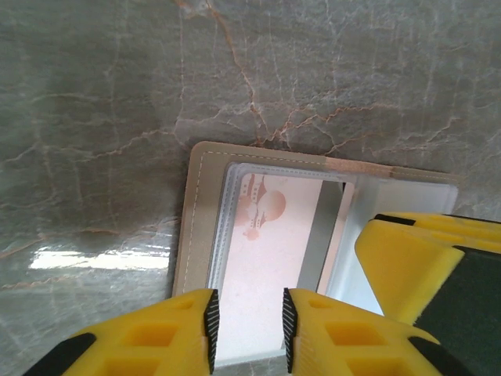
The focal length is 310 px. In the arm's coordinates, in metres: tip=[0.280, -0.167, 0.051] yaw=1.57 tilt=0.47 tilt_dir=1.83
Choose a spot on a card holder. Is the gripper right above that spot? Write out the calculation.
Card holder: at (192, 235)
Going straight down, the gripper lands at: (211, 247)
Error right in the image ~ -0.006 m
Error up in the image ~ 0.006 m
Image right, in the arm's axes = (cos(yaw), sin(yaw)) = (cos(1.57), sin(1.57)) = (0.001, 1.000)
Image up, in the arm's axes = (-sin(yaw), cos(yaw)) = (-1.000, 0.001)
Move = error right * image right + error up * image up = -0.006 * (0.001, 1.000) + 0.006 * (-1.000, 0.001) = (-0.006, -0.006) m
Goal = tip + move = (0.280, -0.167) + (-0.006, -0.006) = (0.274, -0.173) m
Distance to move = sqrt((-0.006)**2 + (-0.006)**2) = 0.008 m
Lined up (within 0.02 m)? 0.008 < 0.02, so yes
